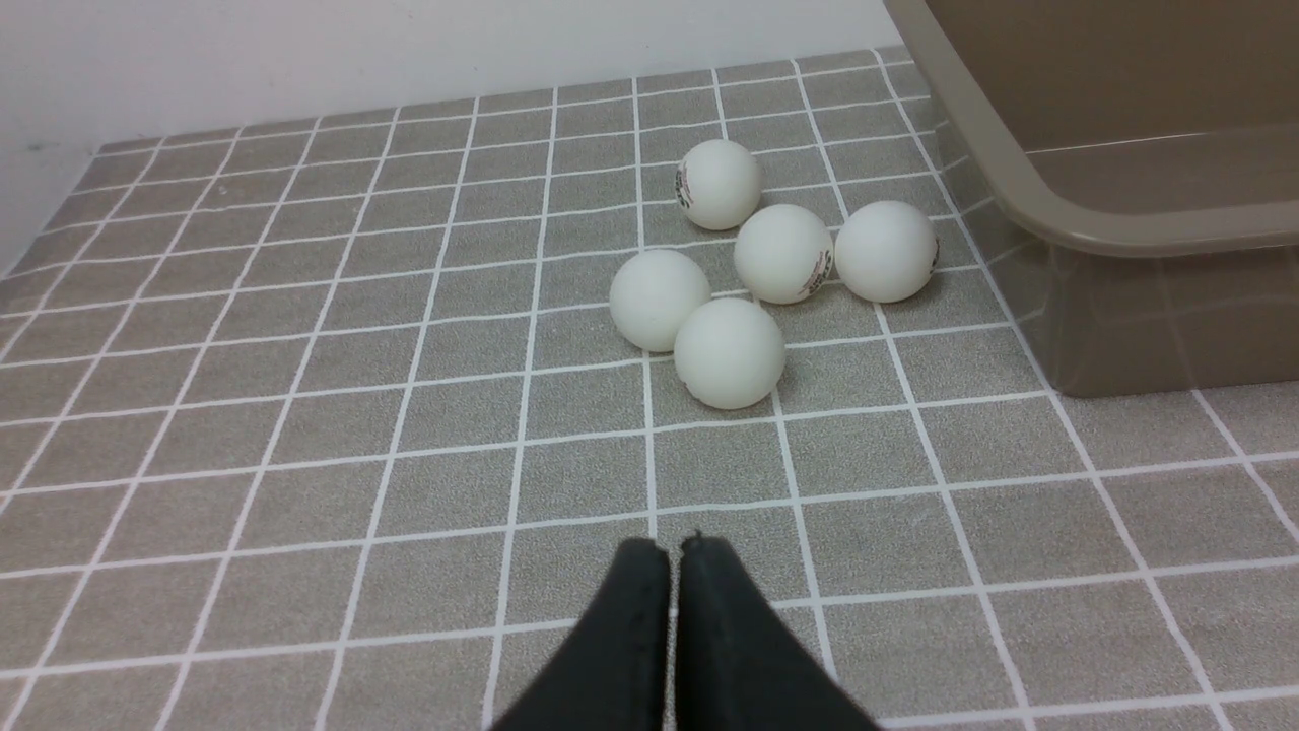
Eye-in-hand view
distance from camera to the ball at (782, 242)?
359 mm

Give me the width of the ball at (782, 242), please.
40 mm

